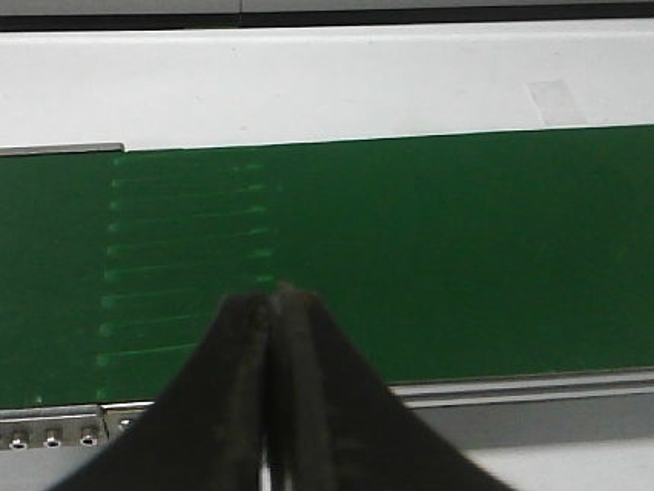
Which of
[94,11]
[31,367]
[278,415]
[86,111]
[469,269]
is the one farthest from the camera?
[94,11]

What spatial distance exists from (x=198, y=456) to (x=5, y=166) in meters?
0.36

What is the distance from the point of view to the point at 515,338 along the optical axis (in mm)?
350

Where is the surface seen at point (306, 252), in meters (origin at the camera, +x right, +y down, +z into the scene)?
(-0.010, 0.003, 0.373)

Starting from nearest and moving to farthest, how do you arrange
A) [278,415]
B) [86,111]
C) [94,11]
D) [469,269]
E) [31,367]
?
[278,415]
[31,367]
[469,269]
[86,111]
[94,11]

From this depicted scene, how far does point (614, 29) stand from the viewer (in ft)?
2.01

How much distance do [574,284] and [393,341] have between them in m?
0.09

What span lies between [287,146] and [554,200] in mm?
144

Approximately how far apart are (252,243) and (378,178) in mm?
80

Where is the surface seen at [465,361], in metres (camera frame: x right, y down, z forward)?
(0.060, 0.050, 0.342)

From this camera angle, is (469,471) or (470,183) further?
(470,183)

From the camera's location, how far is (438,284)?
1.201ft

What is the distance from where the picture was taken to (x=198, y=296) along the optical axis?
35.4 centimetres

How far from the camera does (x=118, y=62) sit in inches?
21.79

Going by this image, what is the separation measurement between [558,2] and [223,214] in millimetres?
374

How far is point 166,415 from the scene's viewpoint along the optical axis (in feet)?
0.27

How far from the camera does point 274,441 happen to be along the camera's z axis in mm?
99

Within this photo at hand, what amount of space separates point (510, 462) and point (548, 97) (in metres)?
0.28

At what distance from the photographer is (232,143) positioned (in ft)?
1.67

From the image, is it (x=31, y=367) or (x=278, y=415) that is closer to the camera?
(x=278, y=415)

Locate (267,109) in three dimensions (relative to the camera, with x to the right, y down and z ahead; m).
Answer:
(-0.042, -0.097, 0.532)

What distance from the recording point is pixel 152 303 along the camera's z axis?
350 millimetres

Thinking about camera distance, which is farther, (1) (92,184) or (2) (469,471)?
(1) (92,184)
